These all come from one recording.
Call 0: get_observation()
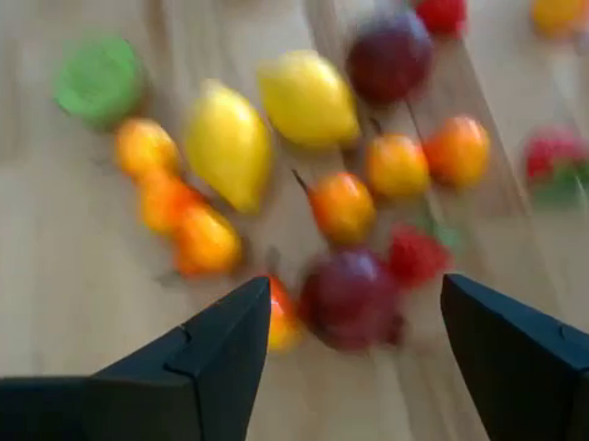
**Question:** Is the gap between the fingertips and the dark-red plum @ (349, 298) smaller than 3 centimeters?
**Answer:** nope

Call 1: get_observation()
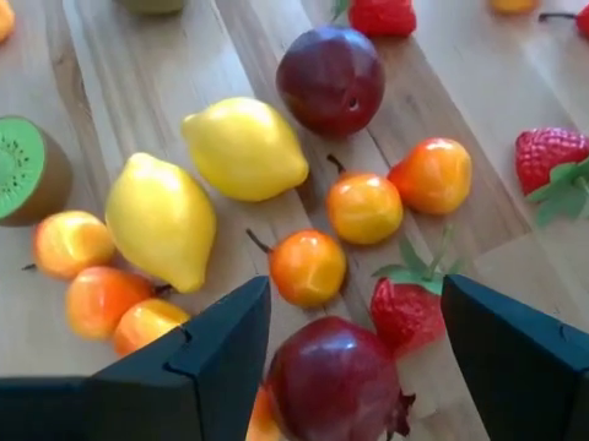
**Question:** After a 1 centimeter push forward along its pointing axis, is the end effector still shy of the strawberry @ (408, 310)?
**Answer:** yep

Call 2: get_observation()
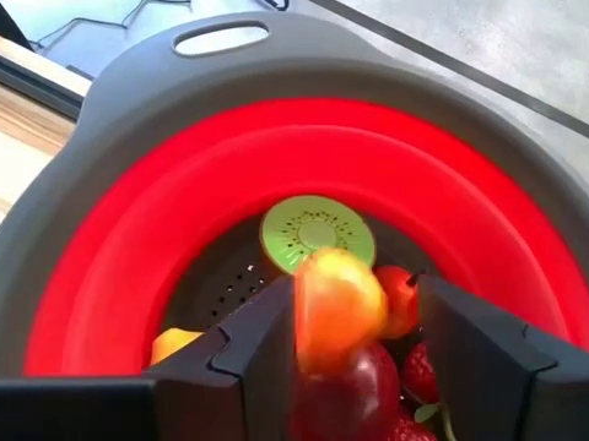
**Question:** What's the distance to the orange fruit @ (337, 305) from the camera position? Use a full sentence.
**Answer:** In camera coordinates, the orange fruit @ (337, 305) has a depth of 12.0 centimeters.

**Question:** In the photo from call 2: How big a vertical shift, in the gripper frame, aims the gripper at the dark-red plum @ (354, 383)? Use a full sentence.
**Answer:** Looking through the wrist camera, the vertical separation between the gripper's forward line and the dark-red plum @ (354, 383) is 4.3 centimeters down.

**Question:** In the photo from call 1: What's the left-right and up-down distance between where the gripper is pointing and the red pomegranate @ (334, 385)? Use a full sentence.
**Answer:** For the TCP to aim directly at the red pomegranate @ (334, 385), the required in-plane correction is 0.8 centimeters to the left and 3.9 centimeters down.

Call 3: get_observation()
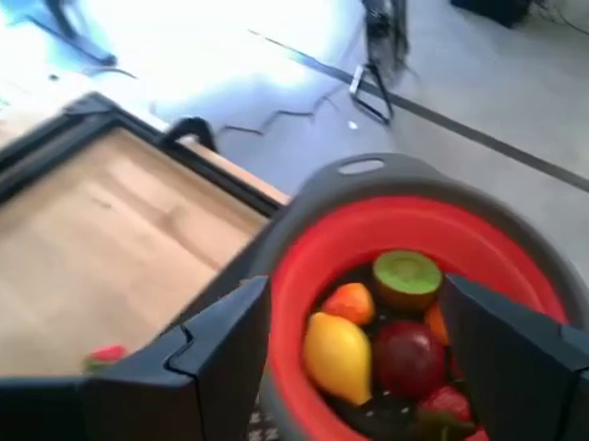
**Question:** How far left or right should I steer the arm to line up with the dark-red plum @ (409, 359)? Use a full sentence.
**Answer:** Laterally, the dark-red plum @ (409, 359) lies away from the gripper tips by 4.0 centimeters to the right.

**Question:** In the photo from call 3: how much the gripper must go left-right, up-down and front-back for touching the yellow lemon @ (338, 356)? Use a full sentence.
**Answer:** Relative to the gripper's fingertips, the yellow lemon @ (338, 356) is positioned 0.4 centimeters to the left, 11.1 centimeters down and 10.8 centimeters forward.

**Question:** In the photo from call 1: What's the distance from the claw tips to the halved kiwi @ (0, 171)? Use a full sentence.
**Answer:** The Euclidean distance from the gripper fingertips to the halved kiwi @ (0, 171) is 17.6 centimeters.

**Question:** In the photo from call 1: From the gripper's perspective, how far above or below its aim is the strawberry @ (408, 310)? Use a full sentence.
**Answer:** In the gripper's own frame, the strawberry @ (408, 310)'s up/down displacement from the approach line is 2.5 centimeters down.

